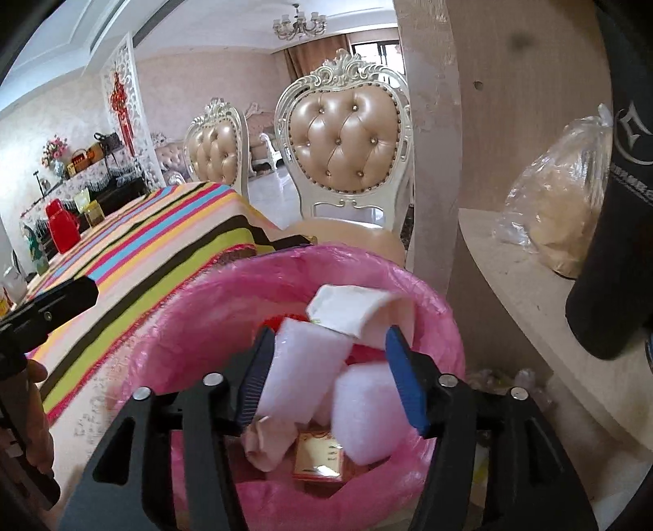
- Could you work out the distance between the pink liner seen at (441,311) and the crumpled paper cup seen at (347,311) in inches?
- approx. 2.8 inches
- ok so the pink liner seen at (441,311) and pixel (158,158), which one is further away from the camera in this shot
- pixel (158,158)
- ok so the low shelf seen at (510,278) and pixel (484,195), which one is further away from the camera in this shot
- pixel (484,195)
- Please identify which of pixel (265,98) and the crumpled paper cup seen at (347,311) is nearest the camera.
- the crumpled paper cup seen at (347,311)
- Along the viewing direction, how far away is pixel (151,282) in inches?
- approx. 10.8 inches
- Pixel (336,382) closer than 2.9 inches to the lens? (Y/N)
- N
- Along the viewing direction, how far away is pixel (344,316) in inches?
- approx. 7.2 inches
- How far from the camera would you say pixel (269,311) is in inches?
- approx. 9.6 inches
